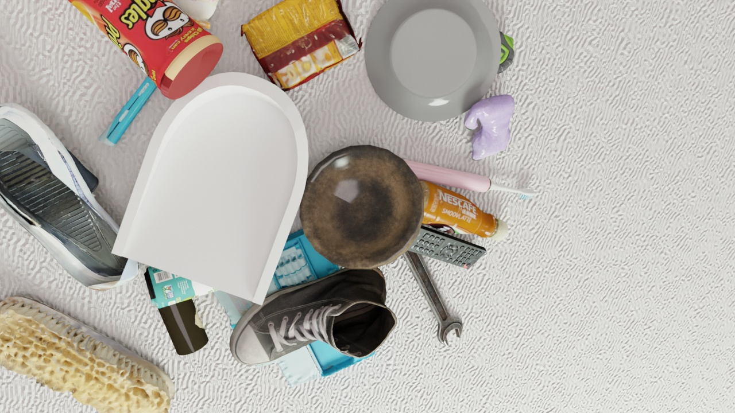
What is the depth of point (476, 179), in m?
0.756
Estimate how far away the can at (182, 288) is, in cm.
68.5
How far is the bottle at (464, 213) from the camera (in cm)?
76.7
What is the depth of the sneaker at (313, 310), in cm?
70.0
